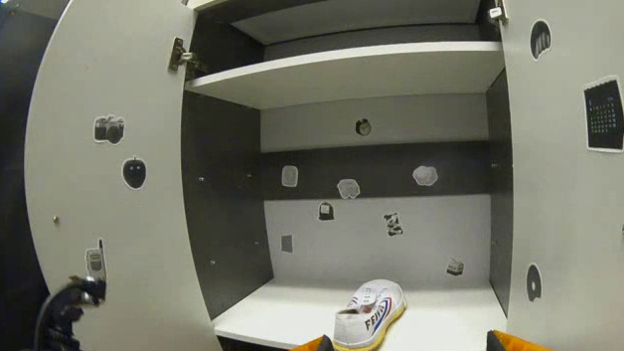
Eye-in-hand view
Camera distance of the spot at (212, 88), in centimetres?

About 52.8 cm

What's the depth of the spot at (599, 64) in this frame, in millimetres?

About 113 mm

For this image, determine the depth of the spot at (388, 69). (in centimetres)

About 45.3 cm

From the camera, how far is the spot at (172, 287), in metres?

About 0.435 m

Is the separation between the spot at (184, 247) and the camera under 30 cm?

Nope

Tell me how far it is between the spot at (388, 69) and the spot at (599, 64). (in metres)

About 0.361 m

